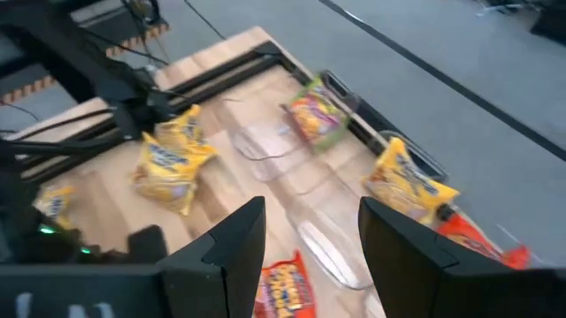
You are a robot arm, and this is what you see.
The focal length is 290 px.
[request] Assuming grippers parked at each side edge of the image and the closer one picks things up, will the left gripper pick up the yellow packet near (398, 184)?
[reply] no
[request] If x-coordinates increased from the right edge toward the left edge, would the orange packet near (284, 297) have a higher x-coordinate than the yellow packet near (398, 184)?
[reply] yes
